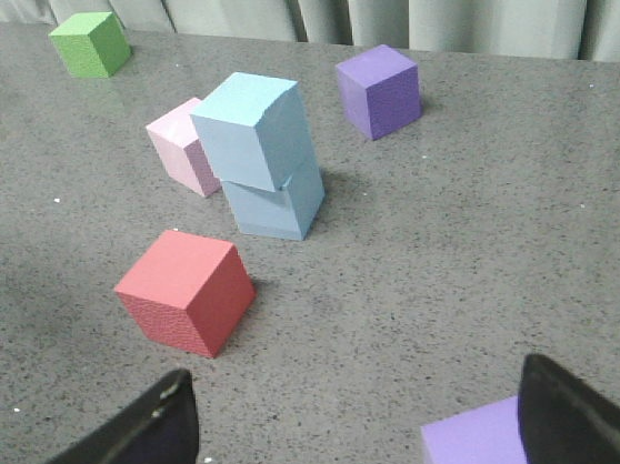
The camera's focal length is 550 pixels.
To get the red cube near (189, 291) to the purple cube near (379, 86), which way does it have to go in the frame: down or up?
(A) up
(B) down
(A) up

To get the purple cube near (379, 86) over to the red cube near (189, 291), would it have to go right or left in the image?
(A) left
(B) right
(A) left

